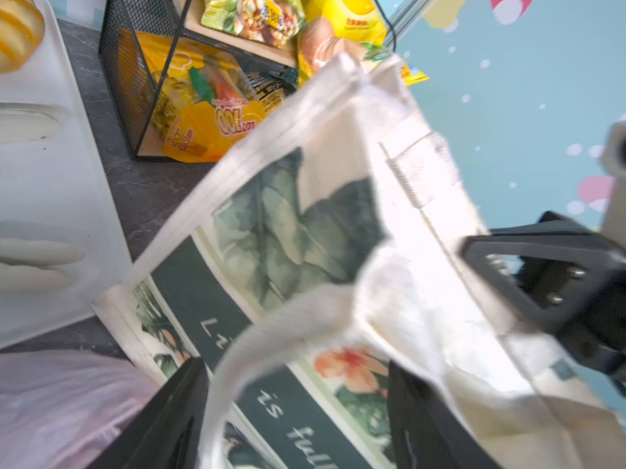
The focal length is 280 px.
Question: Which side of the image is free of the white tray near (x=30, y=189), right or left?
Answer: right

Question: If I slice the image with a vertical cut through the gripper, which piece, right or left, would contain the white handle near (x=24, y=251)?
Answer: left

